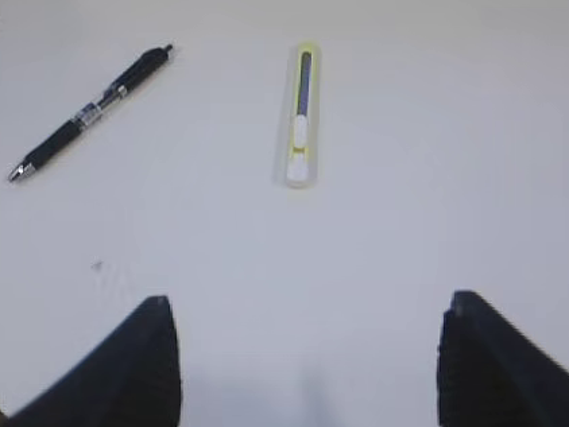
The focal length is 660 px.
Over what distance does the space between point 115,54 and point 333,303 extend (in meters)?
0.252

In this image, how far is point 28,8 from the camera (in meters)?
0.517

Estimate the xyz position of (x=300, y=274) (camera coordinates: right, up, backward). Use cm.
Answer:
(0.9, -3.5, -38.7)

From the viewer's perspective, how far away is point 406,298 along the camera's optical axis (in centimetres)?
37.6

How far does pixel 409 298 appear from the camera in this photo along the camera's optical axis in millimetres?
376

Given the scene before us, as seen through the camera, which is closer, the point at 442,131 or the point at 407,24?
the point at 442,131

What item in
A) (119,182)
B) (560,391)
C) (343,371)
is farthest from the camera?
(119,182)

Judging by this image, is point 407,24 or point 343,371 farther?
point 407,24

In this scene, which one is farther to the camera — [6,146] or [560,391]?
[6,146]

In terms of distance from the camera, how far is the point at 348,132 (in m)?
0.441

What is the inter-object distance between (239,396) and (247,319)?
4.2 cm

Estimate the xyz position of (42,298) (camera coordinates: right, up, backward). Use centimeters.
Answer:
(-13.7, -4.8, -38.6)

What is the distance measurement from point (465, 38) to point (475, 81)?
0.144 ft

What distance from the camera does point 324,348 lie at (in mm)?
363

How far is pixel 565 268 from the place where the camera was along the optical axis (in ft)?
1.254

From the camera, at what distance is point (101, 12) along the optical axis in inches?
20.17

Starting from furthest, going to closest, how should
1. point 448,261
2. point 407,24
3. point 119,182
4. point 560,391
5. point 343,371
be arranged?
point 407,24
point 119,182
point 448,261
point 343,371
point 560,391

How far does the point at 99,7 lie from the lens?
0.515 metres

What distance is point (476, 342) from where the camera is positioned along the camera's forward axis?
3.83 inches

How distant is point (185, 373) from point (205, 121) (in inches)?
6.80

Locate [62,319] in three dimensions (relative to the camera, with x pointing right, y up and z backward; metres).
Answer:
(-0.123, -0.059, -0.378)

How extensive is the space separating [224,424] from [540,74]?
1.045 feet
